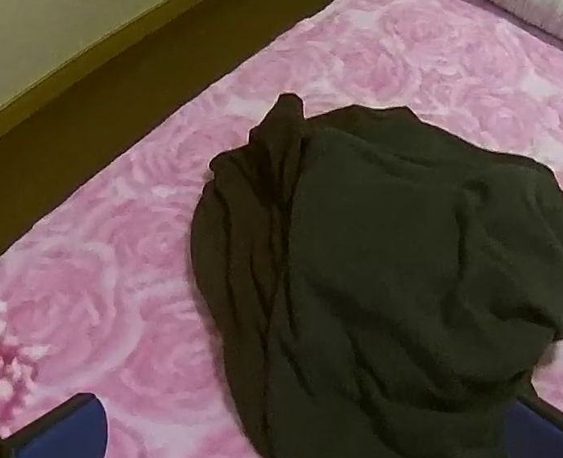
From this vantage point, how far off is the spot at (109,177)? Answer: Approximately 23.2 in
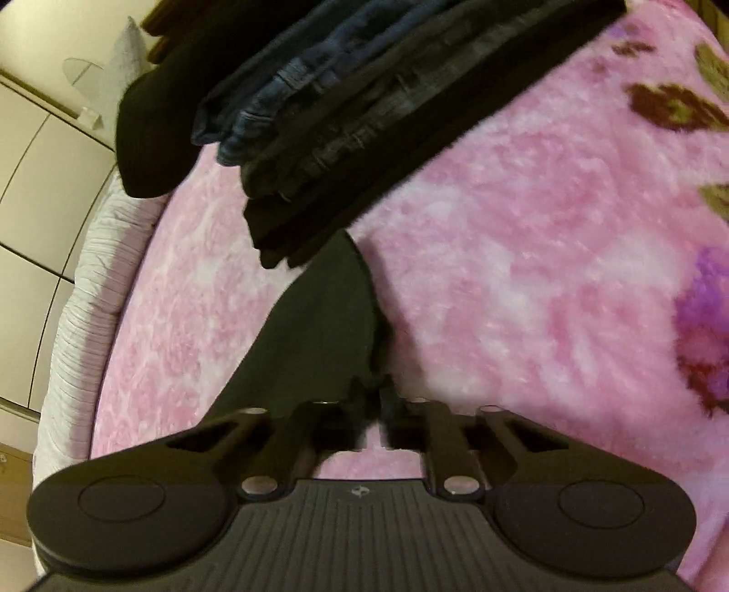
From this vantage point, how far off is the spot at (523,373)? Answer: Approximately 4.8 in
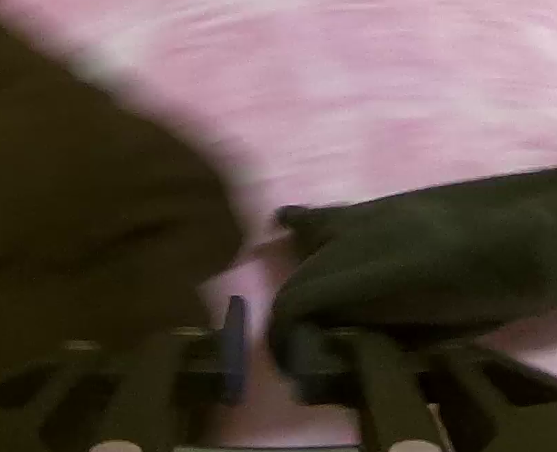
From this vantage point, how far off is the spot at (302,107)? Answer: Approximately 12.4 in
